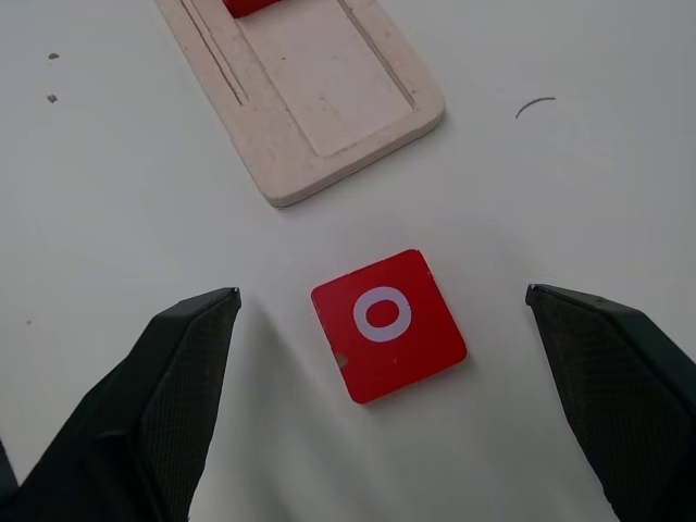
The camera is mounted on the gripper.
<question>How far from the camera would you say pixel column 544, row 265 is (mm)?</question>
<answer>I'd say 131 mm.</answer>
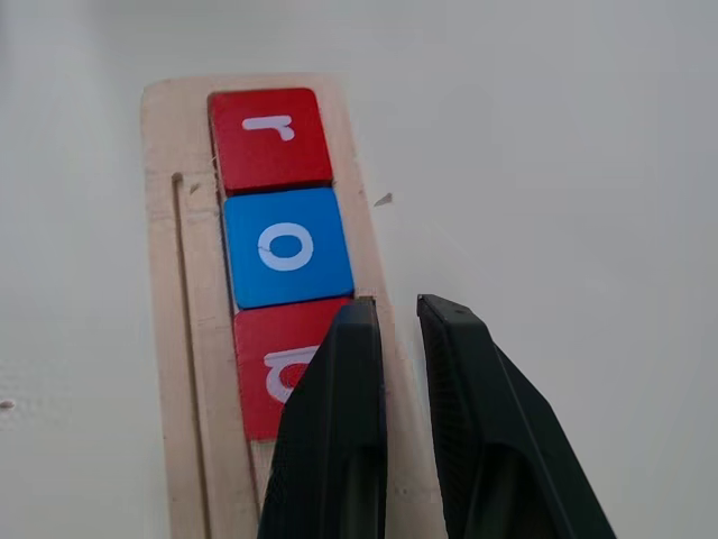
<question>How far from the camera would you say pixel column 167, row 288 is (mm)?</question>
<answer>I'd say 114 mm.</answer>
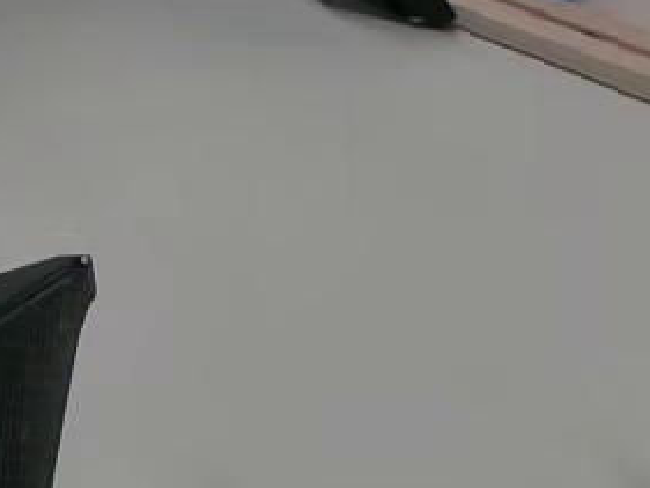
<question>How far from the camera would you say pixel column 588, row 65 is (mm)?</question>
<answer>I'd say 258 mm.</answer>
